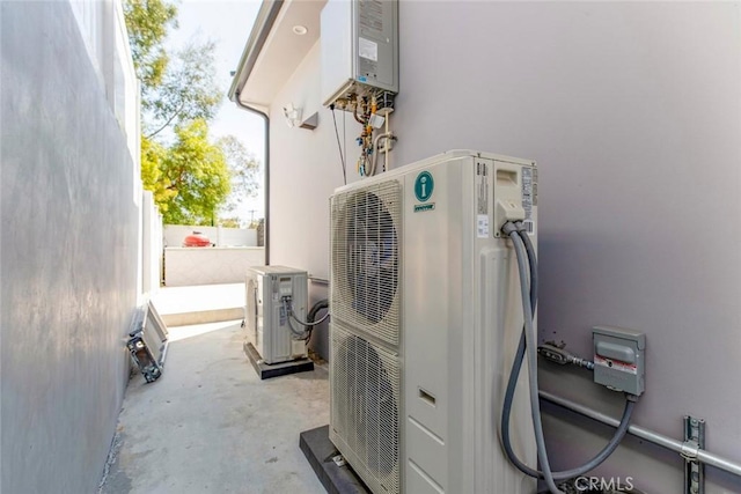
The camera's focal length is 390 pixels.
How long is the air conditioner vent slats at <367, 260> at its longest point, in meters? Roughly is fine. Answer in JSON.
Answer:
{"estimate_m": 0.65}
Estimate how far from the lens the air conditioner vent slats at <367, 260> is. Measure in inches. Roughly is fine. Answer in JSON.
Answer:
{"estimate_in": 70}
